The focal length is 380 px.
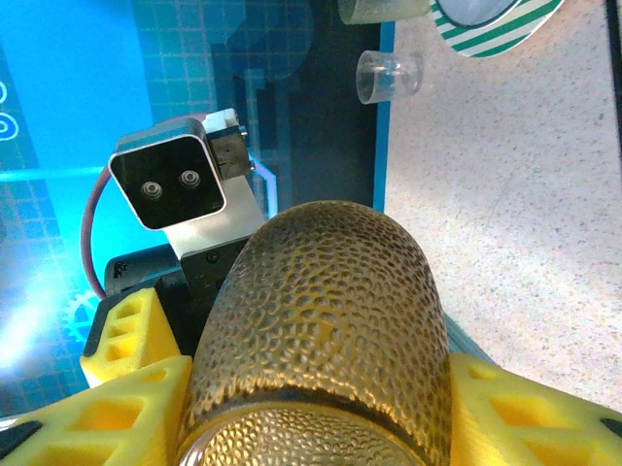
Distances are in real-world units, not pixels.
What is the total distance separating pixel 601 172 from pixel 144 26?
2.112 ft

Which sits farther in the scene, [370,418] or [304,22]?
[304,22]

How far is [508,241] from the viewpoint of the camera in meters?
0.42

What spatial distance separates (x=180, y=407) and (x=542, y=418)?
0.233 ft

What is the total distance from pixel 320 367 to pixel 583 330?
0.37 meters

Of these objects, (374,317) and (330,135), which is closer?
(374,317)

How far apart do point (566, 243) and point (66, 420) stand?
398 mm

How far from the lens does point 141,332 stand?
146 millimetres

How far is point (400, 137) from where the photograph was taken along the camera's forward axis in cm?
64.1

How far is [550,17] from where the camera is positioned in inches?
13.30

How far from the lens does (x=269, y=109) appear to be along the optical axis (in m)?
0.69

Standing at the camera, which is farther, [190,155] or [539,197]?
[539,197]

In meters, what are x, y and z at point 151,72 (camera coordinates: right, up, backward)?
(-0.266, 0.272, -0.623)

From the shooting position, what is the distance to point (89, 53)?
0.59 meters

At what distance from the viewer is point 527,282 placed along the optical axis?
401 millimetres

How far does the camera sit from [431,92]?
0.54m

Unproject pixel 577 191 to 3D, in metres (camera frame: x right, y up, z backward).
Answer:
(0.234, 0.040, -0.332)
